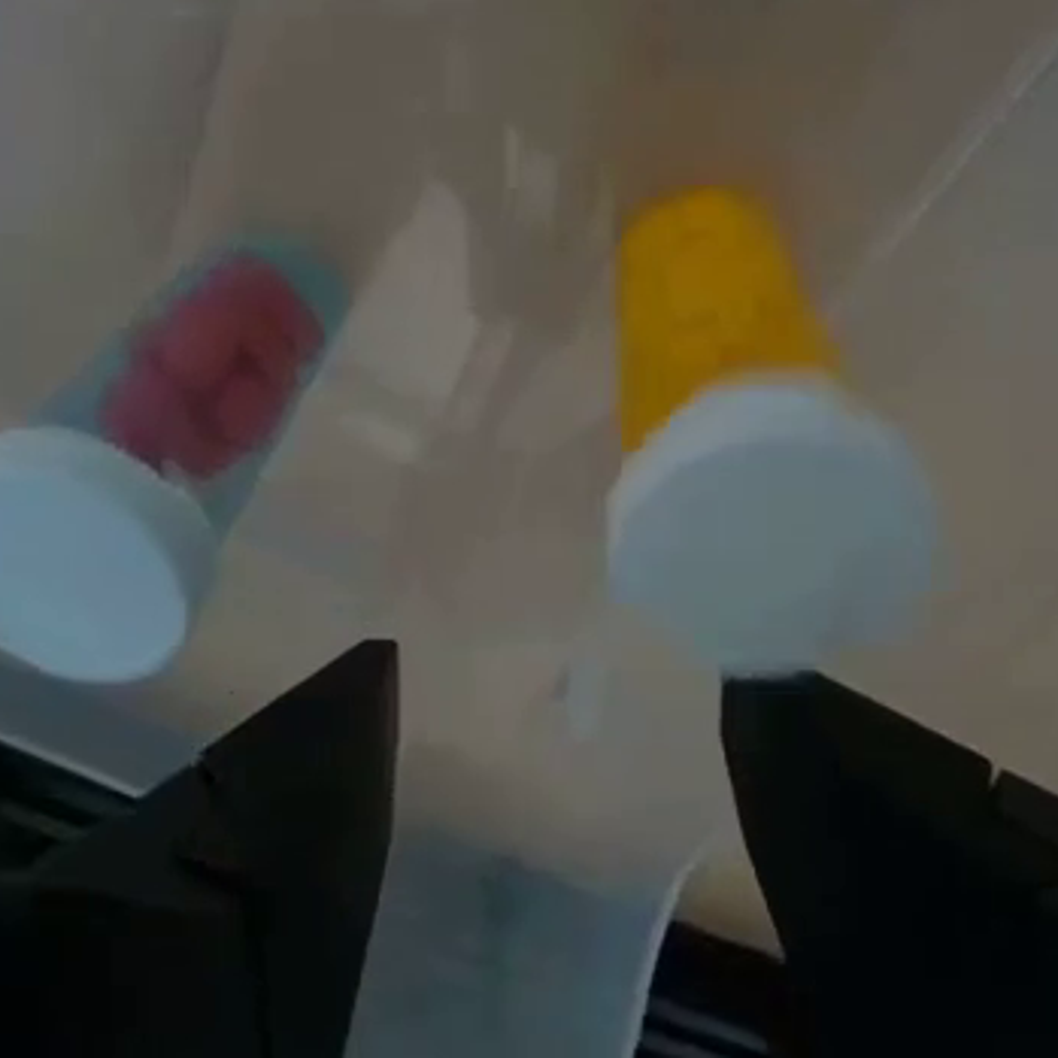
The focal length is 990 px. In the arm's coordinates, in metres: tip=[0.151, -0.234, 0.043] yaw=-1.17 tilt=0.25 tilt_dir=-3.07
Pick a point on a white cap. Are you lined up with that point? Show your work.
White cap: pixel (68, 541)
Where the gripper would land: (575, 439)
Error right in the picture ≈ -0.049 m
Error up in the picture ≈ 0.023 m (measured parallel to the ground, though from here the point appears below the landing spot)
Picture right, in the arm's axes = (cos(yaw), sin(yaw)) = (cos(-1.17), sin(-1.17)) = (0.390, -0.921)
Picture up, in the arm's axes = (-sin(yaw), cos(yaw)) = (0.921, 0.390)
Move = error right × picture right + error up × picture up = -0.049 × (0.390, -0.921) + 0.023 × (0.921, 0.390) = (0.002, 0.054) m
Goal = tip + move = (0.151, -0.234) + (0.002, 0.054) = (0.153, -0.180) m
Distance to move = √(0.002² + 0.054²) = 0.054 m
Lined up (within 0.02 m)? 0.054 ≥ 0.02, so no
